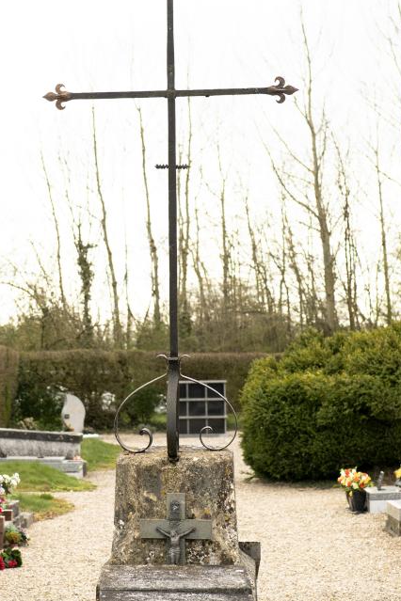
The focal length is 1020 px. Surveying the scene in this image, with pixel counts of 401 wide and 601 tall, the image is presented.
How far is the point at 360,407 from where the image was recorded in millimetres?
16725

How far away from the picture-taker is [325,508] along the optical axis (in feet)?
48.3

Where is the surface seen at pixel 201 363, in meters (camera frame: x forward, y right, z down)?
(29.50, 0.04, 1.82)

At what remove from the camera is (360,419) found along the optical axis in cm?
1678

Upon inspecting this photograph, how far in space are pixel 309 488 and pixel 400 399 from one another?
7.04ft

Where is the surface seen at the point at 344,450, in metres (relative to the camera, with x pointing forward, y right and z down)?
(16.92, 2.36, 2.47)

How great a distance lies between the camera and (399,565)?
10.5 meters

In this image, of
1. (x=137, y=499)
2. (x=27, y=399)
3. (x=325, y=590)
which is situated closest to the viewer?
(x=137, y=499)

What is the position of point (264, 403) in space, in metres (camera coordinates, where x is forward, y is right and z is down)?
(17.13, 1.07, 1.73)

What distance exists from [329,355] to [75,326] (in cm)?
1548

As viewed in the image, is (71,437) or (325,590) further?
(71,437)

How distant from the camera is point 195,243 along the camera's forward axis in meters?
33.8

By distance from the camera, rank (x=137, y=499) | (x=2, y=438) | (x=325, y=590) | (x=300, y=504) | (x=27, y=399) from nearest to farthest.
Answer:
(x=137, y=499), (x=325, y=590), (x=300, y=504), (x=2, y=438), (x=27, y=399)

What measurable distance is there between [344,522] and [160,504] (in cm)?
809

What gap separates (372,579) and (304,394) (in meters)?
7.20

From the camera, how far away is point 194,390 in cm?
2135

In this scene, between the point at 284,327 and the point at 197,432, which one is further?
the point at 284,327

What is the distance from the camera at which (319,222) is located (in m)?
28.8

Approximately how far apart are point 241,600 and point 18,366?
74.7ft

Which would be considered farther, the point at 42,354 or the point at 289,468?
the point at 42,354

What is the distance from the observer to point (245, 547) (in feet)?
22.3

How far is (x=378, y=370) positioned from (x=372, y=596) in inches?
318

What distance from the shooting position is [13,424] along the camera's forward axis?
2704cm
